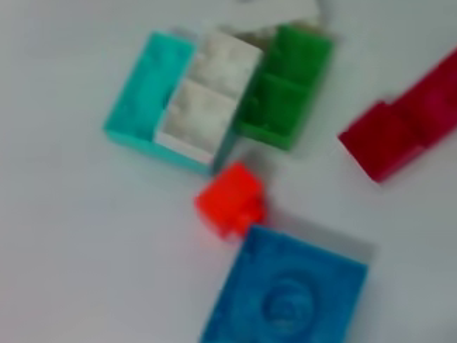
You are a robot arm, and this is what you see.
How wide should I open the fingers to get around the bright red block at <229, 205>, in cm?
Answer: about 1.6 centimeters
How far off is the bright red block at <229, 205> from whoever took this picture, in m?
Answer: about 0.211 meters
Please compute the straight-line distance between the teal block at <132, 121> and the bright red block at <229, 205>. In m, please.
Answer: about 0.036 meters
